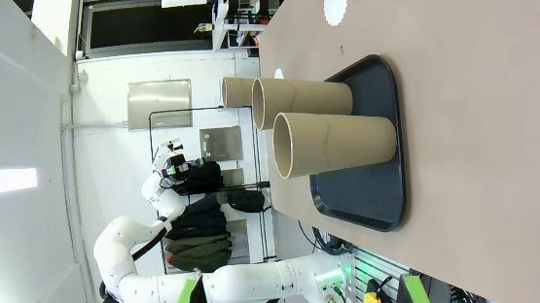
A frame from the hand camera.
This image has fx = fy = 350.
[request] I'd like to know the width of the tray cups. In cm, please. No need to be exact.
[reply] 7 centimetres
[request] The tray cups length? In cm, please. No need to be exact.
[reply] 17 centimetres
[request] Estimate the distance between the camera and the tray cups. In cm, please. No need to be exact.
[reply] 44 centimetres
